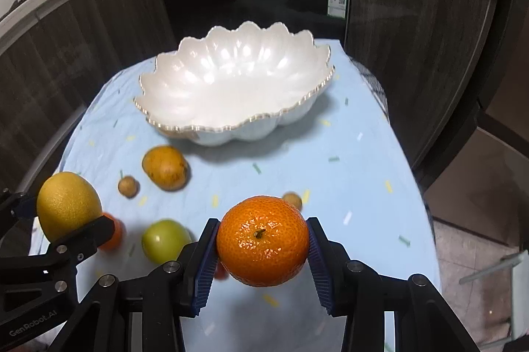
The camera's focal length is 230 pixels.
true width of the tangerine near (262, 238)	4.2 centimeters
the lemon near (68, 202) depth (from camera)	10.2 centimeters
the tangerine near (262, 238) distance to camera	9.2 centimeters
